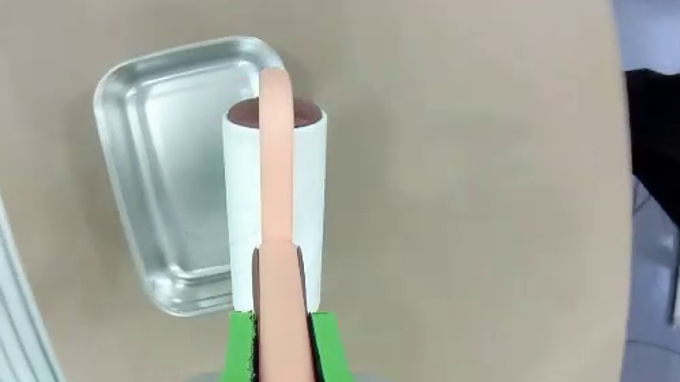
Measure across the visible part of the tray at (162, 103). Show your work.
Physical span ≈ 17.0 cm
Opposite edges: (144, 286), (195, 44)
Apparent span = √((195 − 144)² + (286 − 44)²) = 247 px
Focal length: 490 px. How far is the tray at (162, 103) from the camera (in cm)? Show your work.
Depth = focal length × physical span / apparent span = 490 × 17.0 / 247 = 33.7 cm
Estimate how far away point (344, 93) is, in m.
0.383
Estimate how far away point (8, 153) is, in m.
0.357
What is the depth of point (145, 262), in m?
0.340
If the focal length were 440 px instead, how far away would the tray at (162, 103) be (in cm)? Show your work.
Depth = focal length × physical span / apparent span = 440 × 17.0 / 247 = 30.3 cm
